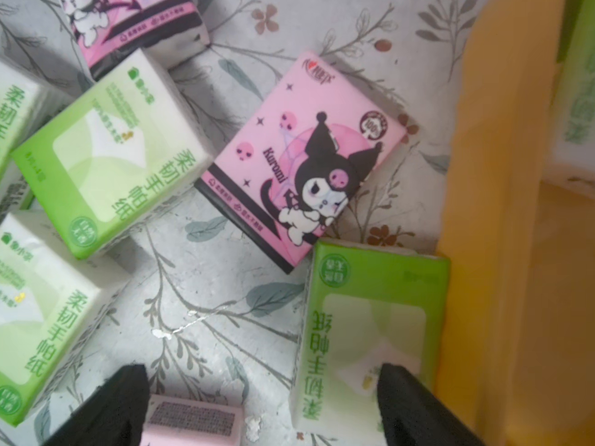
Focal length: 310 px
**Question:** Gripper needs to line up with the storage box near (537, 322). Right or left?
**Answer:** right

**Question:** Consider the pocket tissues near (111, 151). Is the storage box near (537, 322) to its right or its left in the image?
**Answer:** right

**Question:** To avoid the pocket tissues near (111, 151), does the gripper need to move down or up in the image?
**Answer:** down

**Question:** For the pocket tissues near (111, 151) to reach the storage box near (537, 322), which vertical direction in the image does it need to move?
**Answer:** down

